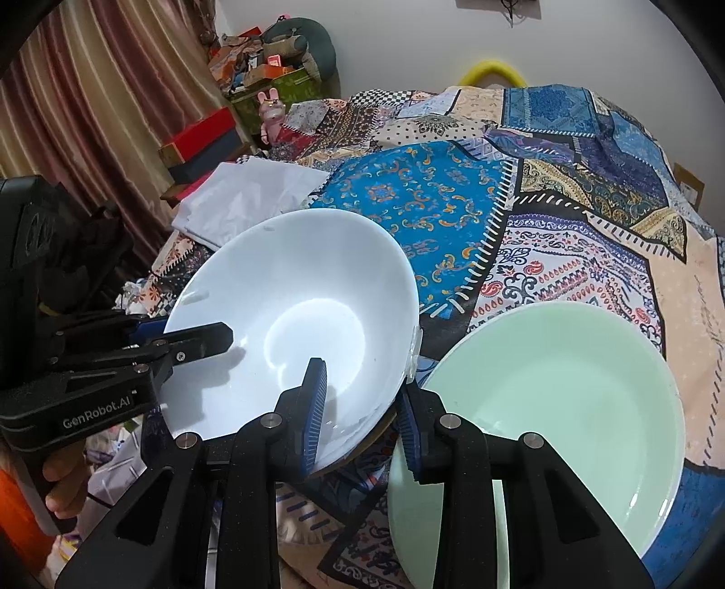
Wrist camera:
1. How do pixel <415, 101> and pixel <525, 342> compare, which is closer to the camera? Tell me briefly.
Pixel <525, 342> is closest.
2. Pixel <121, 307> is less than 20 cm from camera, true?
No
3. Say which is nearer to the lens: pixel <408, 178> or pixel <215, 229>. Tell me briefly.
Pixel <408, 178>, by the look of it.
